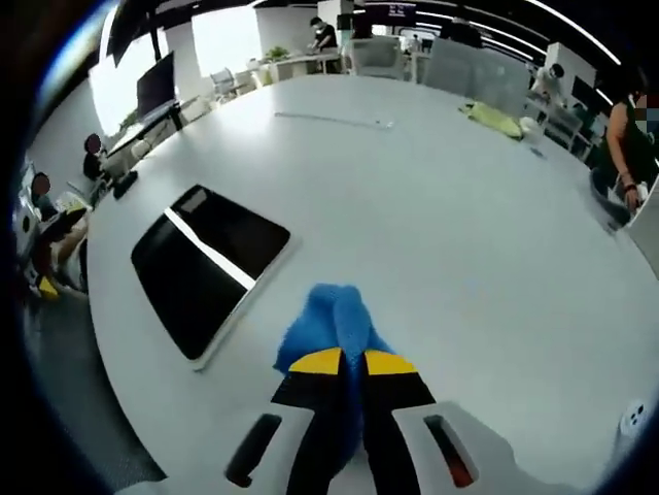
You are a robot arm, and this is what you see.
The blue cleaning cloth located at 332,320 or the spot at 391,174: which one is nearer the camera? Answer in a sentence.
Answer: That's the blue cleaning cloth located at 332,320.
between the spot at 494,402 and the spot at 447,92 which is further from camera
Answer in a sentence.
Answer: The more distant is the spot at 447,92.
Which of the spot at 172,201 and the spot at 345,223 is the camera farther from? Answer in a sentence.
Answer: The spot at 172,201 lies farther out.
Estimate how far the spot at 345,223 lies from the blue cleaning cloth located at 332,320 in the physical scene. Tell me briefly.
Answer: About 0.121 metres apart.
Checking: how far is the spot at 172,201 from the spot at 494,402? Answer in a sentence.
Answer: I get 0.479 metres.
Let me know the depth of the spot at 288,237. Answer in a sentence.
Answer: The depth is 0.202 metres.
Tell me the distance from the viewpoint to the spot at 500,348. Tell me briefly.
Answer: About 0.136 metres from the camera.
